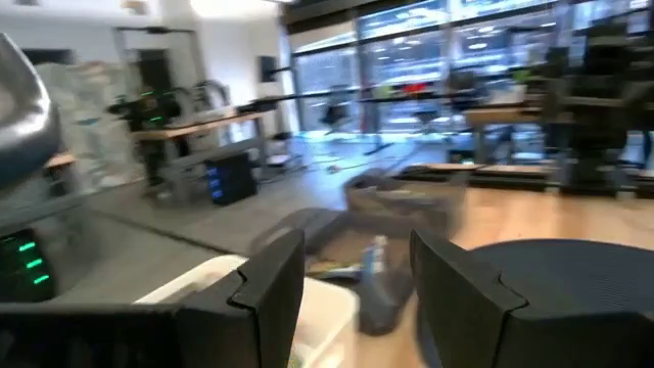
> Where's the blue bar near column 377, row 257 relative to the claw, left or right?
Right.
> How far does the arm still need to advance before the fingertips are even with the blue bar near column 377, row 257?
0.264 metres or so.
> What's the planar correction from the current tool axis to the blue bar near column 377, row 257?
The gripper should go 0.050 metres to the right and 0.168 metres down.
